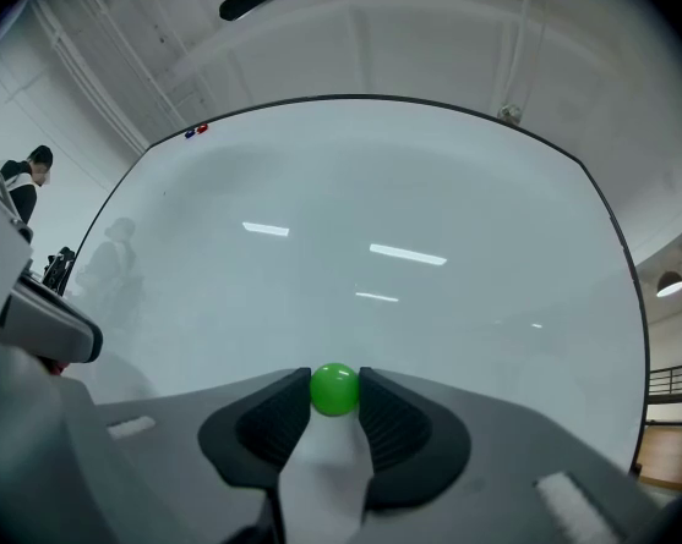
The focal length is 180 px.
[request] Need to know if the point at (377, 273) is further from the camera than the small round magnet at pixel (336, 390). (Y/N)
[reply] Y
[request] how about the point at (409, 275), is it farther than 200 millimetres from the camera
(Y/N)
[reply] N
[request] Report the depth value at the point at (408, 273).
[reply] 126 millimetres
